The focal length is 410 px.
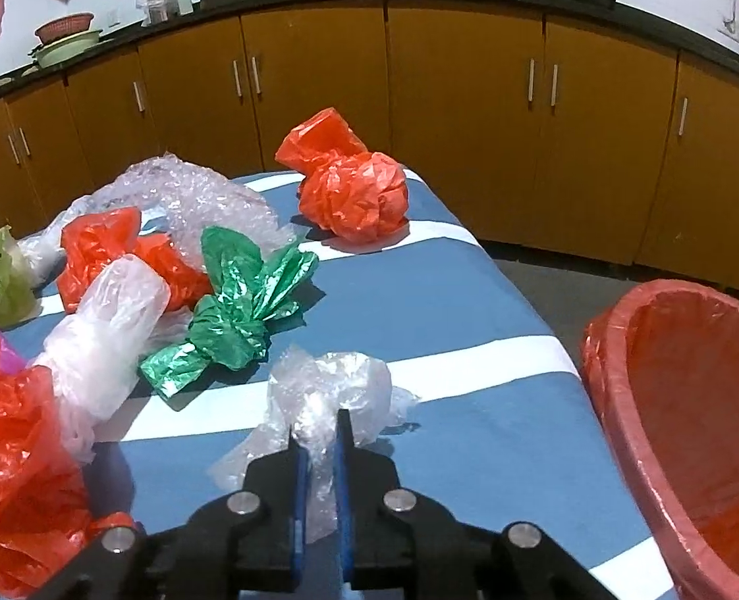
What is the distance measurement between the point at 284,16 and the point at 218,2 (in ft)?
2.239

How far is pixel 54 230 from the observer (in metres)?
0.287

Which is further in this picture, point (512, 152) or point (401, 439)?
point (512, 152)

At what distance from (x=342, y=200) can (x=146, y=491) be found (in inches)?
8.39

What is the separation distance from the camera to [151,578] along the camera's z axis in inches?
2.12

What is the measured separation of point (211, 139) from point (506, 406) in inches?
46.75

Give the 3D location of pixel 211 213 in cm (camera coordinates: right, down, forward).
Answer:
(-8.6, -4.9, 20.7)

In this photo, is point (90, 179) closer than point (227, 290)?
No

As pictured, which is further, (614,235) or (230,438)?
(614,235)

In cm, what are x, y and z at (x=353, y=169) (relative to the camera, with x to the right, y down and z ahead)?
(-1.0, -9.0, 26.8)

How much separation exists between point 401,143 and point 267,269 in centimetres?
88.2

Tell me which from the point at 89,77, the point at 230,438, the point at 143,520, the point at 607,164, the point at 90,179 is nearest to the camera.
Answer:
the point at 143,520

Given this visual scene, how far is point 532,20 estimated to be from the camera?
72.4 cm

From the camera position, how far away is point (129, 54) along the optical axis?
93.1cm

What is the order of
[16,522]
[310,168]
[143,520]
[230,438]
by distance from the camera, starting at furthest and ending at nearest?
[310,168]
[230,438]
[143,520]
[16,522]

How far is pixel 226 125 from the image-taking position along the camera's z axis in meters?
1.056

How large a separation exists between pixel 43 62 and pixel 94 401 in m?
2.005

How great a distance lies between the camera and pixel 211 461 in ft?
0.532

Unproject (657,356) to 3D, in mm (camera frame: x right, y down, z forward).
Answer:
(257, 44, 289)

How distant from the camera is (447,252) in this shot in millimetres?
285

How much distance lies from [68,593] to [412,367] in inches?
7.15

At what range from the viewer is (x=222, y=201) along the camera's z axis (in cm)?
21.0

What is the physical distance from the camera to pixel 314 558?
13.0 cm
